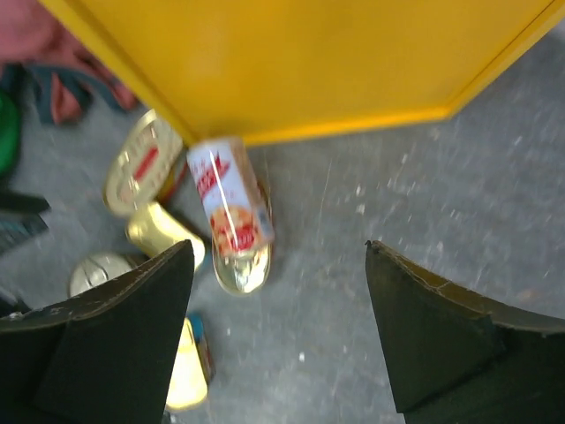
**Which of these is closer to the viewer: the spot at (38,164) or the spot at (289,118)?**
spot at (289,118)

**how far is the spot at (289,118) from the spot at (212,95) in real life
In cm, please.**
12

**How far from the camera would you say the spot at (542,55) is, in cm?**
47

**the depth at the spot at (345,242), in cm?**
45

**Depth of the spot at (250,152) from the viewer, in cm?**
47

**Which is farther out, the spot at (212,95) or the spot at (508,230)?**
spot at (508,230)

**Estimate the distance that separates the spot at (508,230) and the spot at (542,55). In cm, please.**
25

